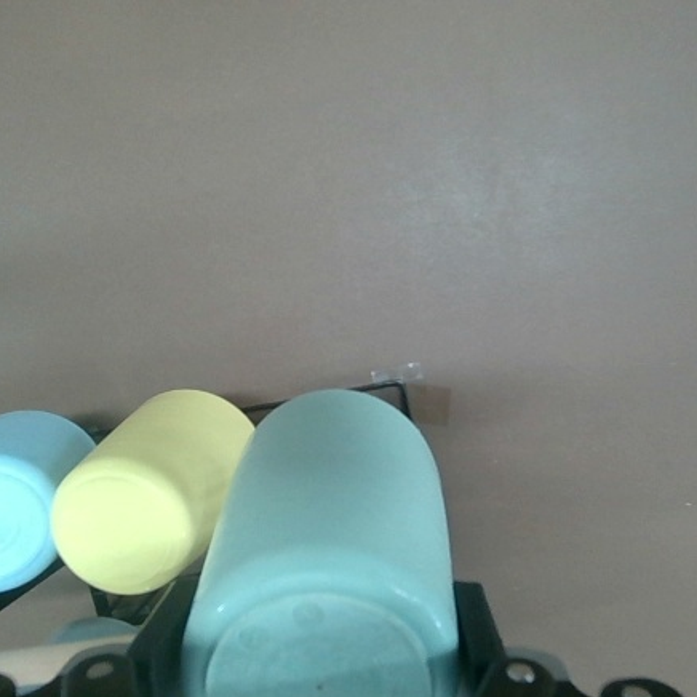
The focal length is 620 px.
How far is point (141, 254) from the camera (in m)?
0.383
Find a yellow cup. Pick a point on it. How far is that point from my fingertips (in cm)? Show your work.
Where the fingertips would meet: at (332, 611), depth ≈ 16.4 cm
Yellow cup: at (147, 488), depth ≈ 22.6 cm
Forward = object depth - fingertip depth = 22.6 - 16.4 = 6.2 cm
Right of the fingertips ≈ -7.2 cm
Down from the fingertips ≈ -2.2 cm
Distance = √(forward² + right² + down²) = √(6.2² + (-7.2)² + (-2.2)²) = 9.8 cm
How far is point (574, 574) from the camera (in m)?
0.391
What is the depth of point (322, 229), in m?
0.373
